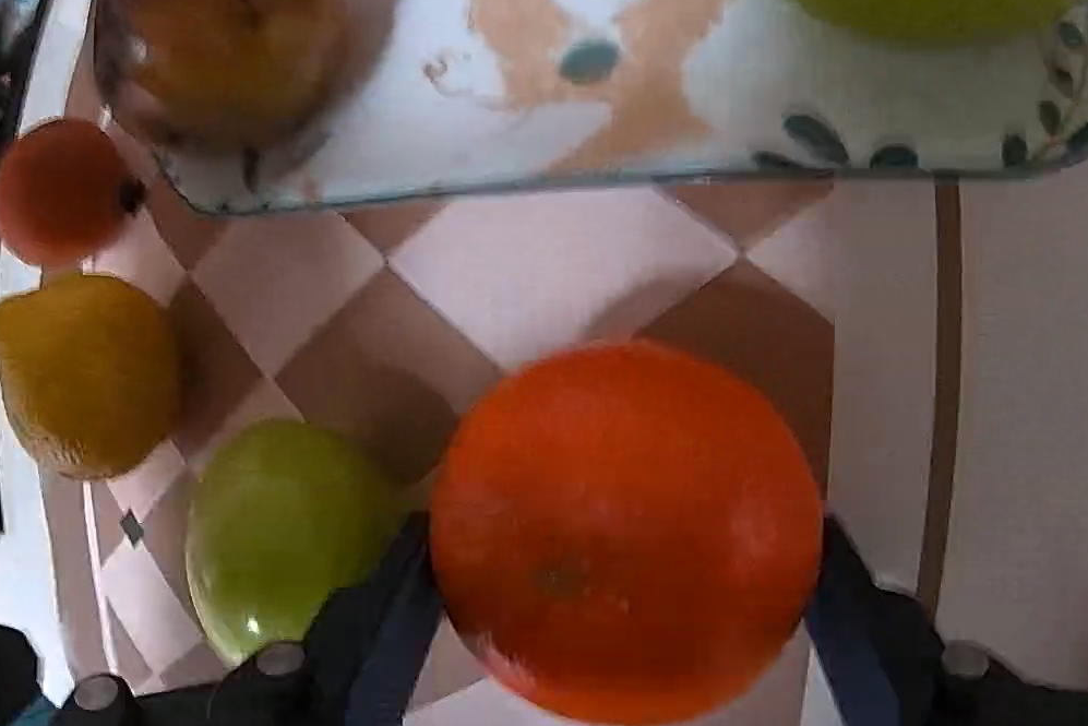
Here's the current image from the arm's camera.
<question>Camera-relative depth: does the plate at pixel <578, 25> move closer or farther to get to the big orange at pixel <626, 513>?</question>
<answer>closer</answer>
<question>i want the brown fruit at pixel <220, 6> where the green apple at pixel <294, 518> is. how far left/right, up/down and forward/back in camera terms? A rough figure will do.</question>
<answer>1 in right, 4 in down, 0 in forward</answer>
<question>Which direction in the image, down or up, should the plate at pixel <578, 25> be moved toward the big orange at pixel <626, 513>?</question>
<answer>down</answer>
<question>As the image shows it, is the brown fruit at pixel <220, 6> left or right of the big orange at pixel <626, 513>?</question>
<answer>left</answer>
<question>Can you tell me if the brown fruit at pixel <220, 6> is right or left of the plate at pixel <578, 25> in this shot?</question>
<answer>left</answer>
